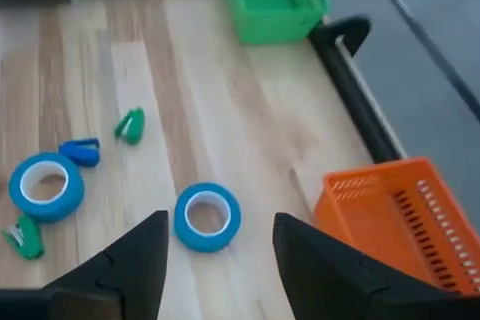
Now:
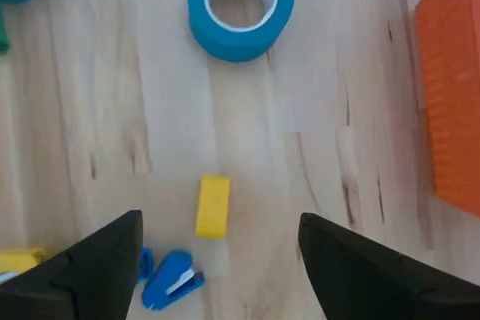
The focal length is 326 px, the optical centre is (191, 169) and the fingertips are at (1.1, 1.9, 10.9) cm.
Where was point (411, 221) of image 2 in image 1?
out of view
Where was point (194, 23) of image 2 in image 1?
[178, 232]
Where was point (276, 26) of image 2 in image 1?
[232, 231]
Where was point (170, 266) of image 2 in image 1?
out of view
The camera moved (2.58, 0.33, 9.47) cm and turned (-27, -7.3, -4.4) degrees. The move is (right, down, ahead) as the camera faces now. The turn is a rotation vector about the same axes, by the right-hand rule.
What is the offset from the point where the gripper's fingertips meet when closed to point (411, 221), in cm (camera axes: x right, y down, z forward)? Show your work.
Match in image 1: out of view, so can't triangulate
Depth ≈ 20.7 cm
Right of the camera ≈ 14.1 cm
Down from the camera ≈ 3.4 cm
Offset = (right, down, depth) - fingertips = (14.1, 3.4, 20.7) - (1.1, 1.9, 10.9) = (13.0, 1.5, 9.8) cm
Would the fingertips close on that exact spot? no
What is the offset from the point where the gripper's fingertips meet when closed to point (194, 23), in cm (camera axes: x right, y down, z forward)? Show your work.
Match in image 1: (178, 232)
Lens distortion: small
Corrected for the turn = (178, 232) rotated by (27, 7.3, 4.4) degrees = (222, 75)
Parallax in y = 75 - 23 = 52 px
Pixels from centre = 75 - 169 = -94 px
Depth = (focal length · move down - pixels from centre · move ahead) / parallax = (326 · 0.33 - (-94) · 9.47) / 52 = (107.58 - (-890.18)) / 52 = 997.76 / 52 = 19.2 cm
Right of the camera = (x - centre x) · depth / focal length = (194 - 191) · 19.2 / 326 = 0.2 cm
Down from the camera = (y - centre y) · depth / focal length = (23 - 169) · 19.2 / 326 = -8.6 cm
Offset = (right, down, depth) - fingertips = (0.2, -8.6, 19.2) - (1.1, 1.9, 10.9) = (-0.9, -10.5, 8.3) cm
Would the fingertips close on that exact spot? no
